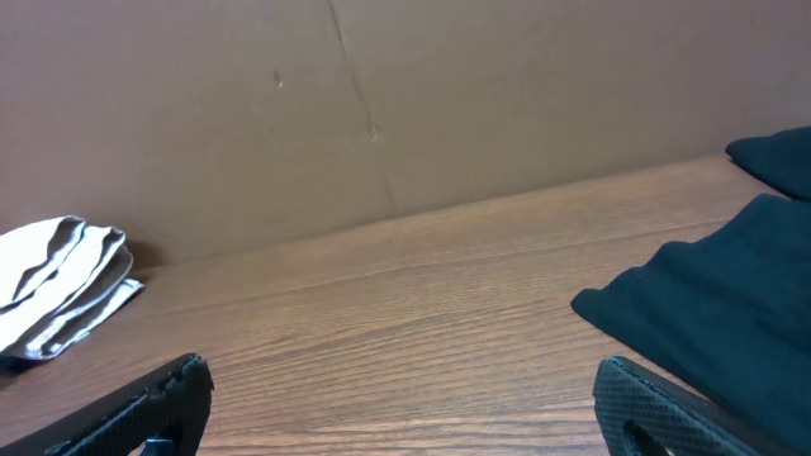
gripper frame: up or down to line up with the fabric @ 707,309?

Down.

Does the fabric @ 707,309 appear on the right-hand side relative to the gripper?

Yes.

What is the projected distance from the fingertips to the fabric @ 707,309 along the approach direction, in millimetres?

196 mm.

